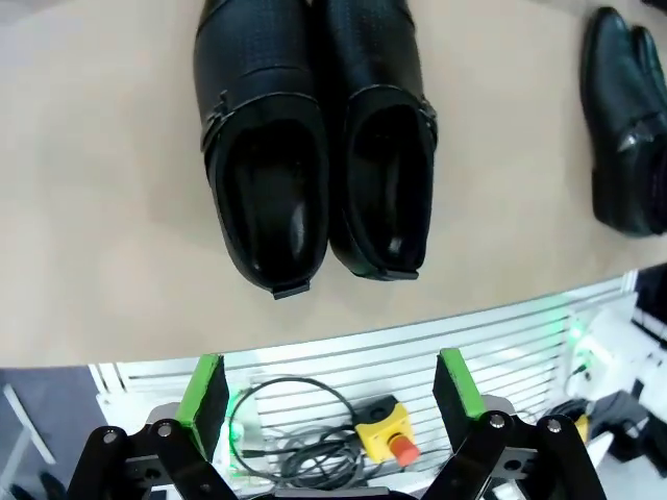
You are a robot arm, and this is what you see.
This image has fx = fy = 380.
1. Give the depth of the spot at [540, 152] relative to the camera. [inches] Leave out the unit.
13.7
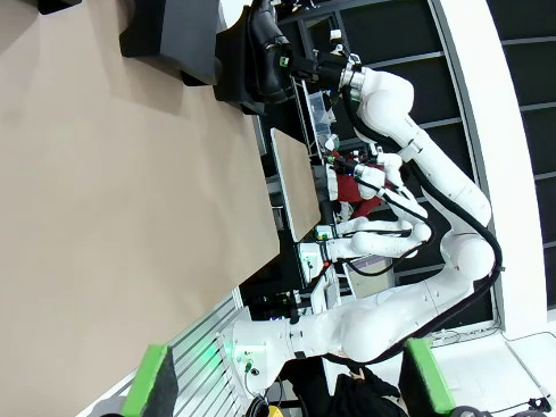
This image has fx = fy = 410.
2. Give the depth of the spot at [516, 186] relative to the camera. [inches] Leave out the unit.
157.0
